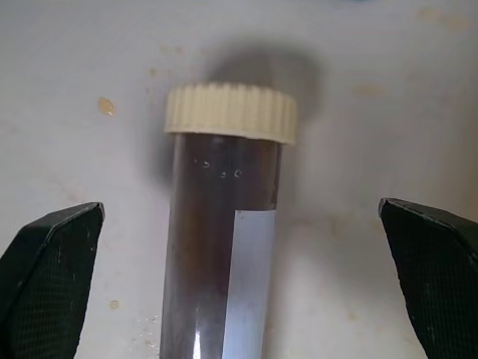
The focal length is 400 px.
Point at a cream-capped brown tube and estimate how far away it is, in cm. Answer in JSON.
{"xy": [231, 129], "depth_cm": 9.9}
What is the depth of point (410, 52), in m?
0.116
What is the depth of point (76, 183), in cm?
14.2
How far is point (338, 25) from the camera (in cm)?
12.0
